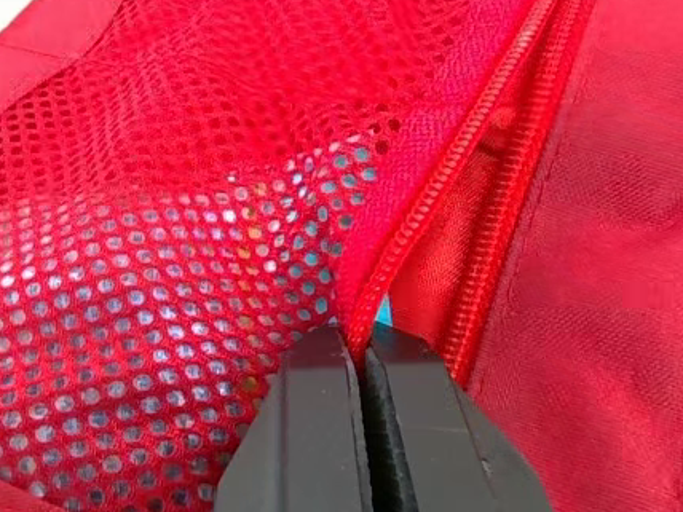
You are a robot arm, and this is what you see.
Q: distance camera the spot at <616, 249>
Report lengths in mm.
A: 109 mm
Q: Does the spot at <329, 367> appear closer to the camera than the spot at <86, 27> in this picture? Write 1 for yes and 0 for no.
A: 1
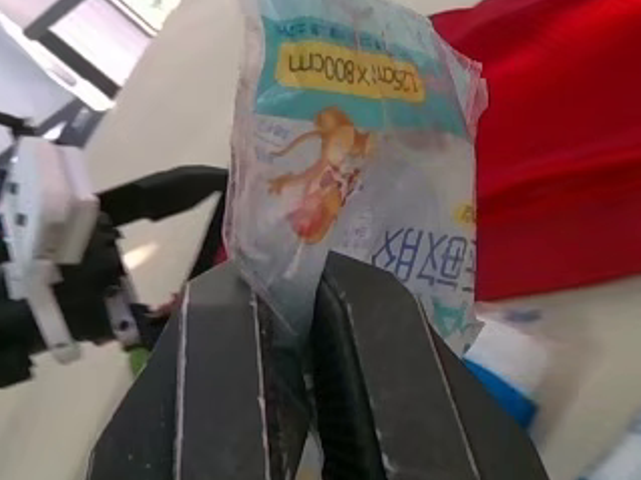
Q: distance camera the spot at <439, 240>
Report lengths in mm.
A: 127 mm
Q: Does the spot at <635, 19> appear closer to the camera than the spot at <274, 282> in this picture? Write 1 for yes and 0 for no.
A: 0
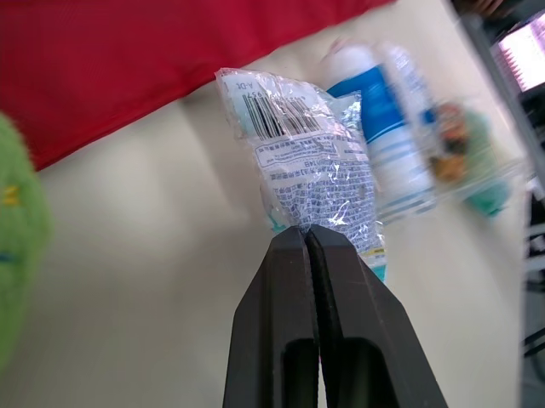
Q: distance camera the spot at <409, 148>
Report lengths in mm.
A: 170 mm
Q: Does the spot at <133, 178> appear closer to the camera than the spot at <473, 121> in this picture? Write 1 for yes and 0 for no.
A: 1
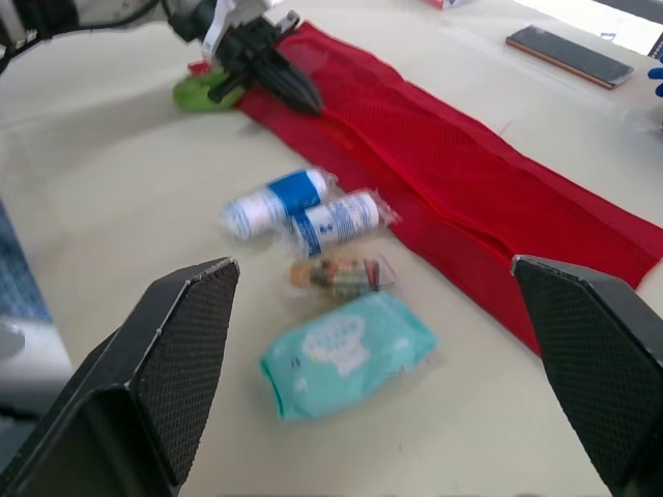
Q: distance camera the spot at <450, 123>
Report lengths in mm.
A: 394 mm
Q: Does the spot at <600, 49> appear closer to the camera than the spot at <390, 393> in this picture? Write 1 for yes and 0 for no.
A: 0
